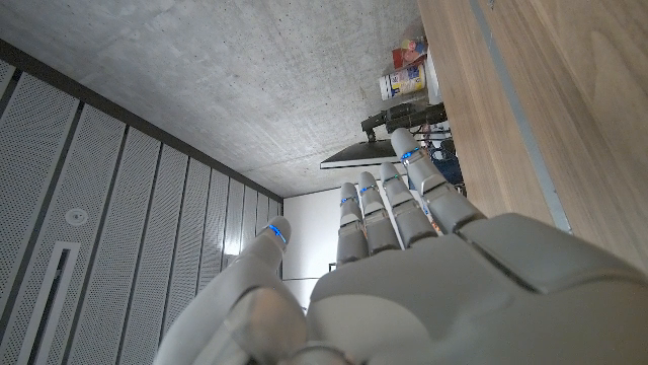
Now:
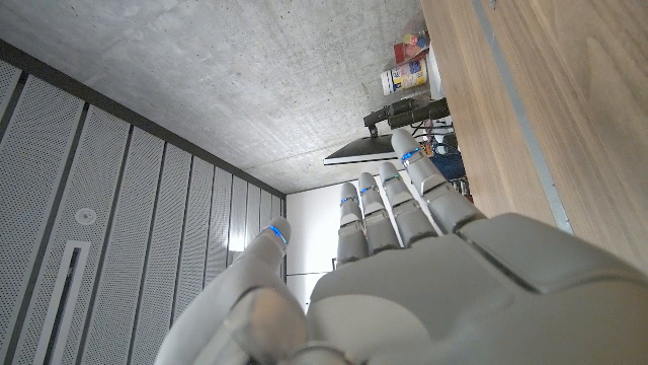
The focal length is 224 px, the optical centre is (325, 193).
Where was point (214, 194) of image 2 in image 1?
[210, 196]
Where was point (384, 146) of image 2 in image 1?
[382, 151]
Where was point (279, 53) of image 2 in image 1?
[278, 55]
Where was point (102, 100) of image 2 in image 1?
[98, 100]
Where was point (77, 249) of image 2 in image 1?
[66, 251]
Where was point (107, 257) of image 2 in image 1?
[98, 258]
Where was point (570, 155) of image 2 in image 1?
[573, 159]
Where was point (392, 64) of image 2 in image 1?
[390, 69]
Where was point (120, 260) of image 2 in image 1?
[111, 262]
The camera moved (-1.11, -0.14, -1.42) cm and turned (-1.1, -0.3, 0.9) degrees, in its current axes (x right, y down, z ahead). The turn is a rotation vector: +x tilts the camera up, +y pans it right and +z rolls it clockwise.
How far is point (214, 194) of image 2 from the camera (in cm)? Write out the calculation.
In image 1: (210, 196)
Lens distortion: small
Corrected for the turn = (210, 196) rotated by (1.1, 0.3, -0.9) degrees = (212, 193)
Disparity in x = 212 − 214 = -2 px, too small to triangulate
Estimated depth ≈ 176.1 cm
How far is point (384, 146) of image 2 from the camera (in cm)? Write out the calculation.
In image 1: (382, 151)
Lens distortion: small
Corrected for the turn = (382, 151) rotated by (1.1, 0.3, -0.9) degrees = (383, 146)
Disparity in x = 383 − 384 = -1 px, too small to triangulate
Estimated depth ≈ 92.8 cm
